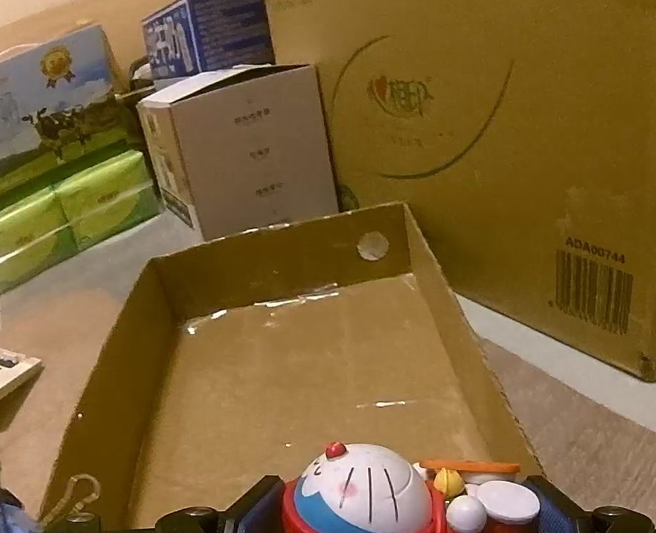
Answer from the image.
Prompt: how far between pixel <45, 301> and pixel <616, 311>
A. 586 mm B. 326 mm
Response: A.

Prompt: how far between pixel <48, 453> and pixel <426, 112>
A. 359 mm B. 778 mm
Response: A.

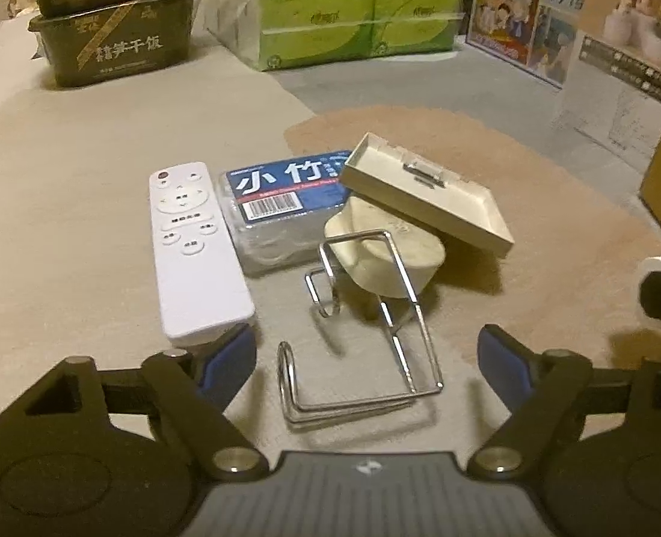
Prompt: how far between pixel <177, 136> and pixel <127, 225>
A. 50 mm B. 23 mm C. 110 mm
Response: C.

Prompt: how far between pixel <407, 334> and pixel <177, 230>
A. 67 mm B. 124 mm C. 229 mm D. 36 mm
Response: B.

